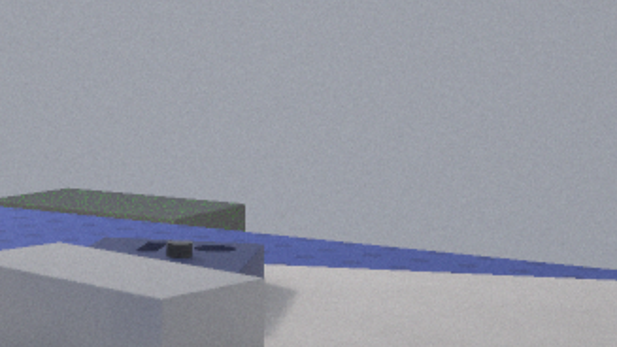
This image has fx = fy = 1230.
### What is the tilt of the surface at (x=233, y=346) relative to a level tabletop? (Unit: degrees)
around 90°

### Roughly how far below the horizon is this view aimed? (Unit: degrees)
around 6°

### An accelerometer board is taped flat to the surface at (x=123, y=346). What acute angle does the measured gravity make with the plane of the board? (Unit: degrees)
around 0°

